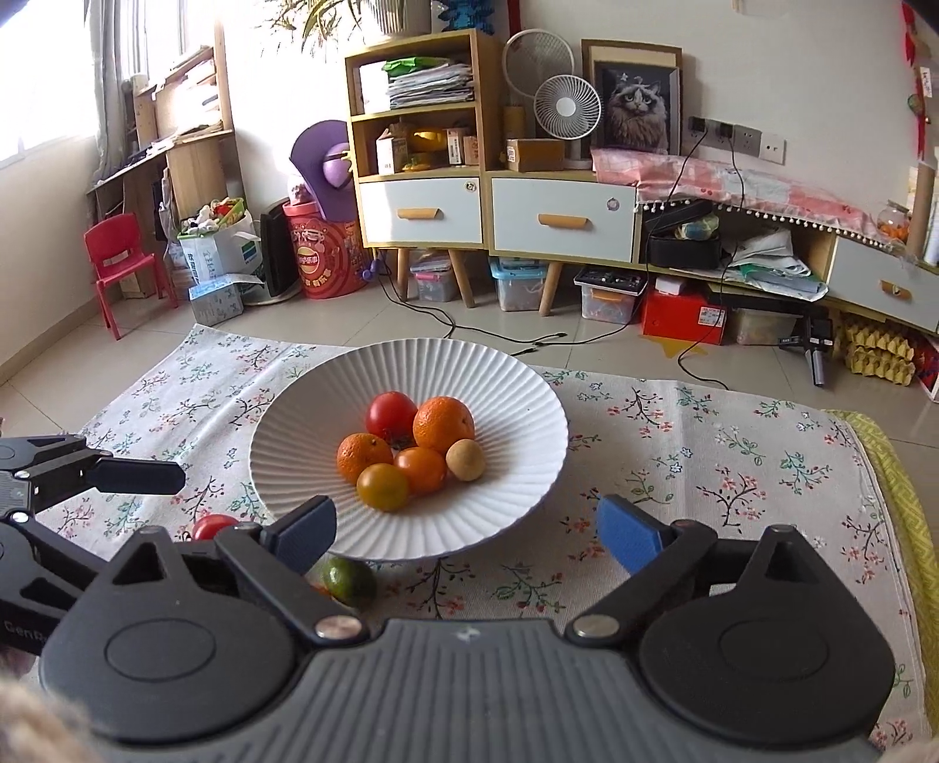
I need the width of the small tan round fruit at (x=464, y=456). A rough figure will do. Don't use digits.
One inch

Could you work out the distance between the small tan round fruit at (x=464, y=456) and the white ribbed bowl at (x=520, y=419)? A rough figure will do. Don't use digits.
Two inches

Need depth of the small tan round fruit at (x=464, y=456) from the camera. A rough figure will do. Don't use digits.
Ten inches

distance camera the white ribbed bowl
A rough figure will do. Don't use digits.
Twelve inches

